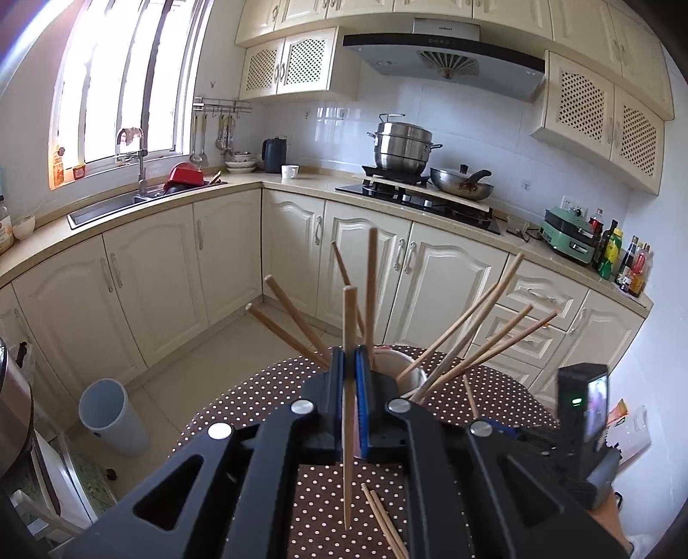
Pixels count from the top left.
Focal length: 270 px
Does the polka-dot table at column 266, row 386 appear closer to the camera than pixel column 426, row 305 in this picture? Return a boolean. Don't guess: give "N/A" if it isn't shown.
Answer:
True
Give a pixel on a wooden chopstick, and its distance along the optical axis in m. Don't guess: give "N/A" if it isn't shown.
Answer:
column 349, row 344, 0.124 m
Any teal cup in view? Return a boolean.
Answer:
False
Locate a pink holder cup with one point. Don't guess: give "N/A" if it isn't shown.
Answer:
column 388, row 362
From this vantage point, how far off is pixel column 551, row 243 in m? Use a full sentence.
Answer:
The camera is separated from pixel column 551, row 243 by 0.891 m.
